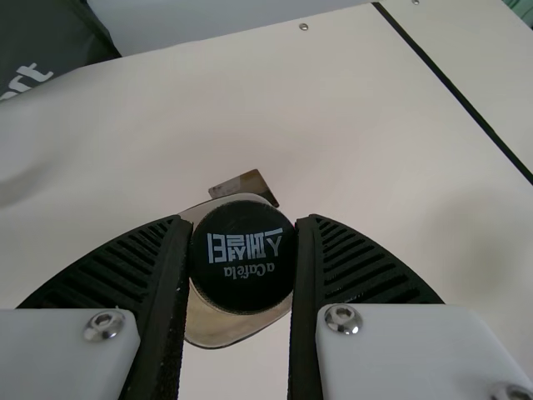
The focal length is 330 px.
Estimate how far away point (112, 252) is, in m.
0.098
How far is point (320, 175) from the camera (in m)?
0.384
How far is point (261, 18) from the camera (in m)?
0.567
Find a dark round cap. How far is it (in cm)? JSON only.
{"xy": [243, 243], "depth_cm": 11.2}
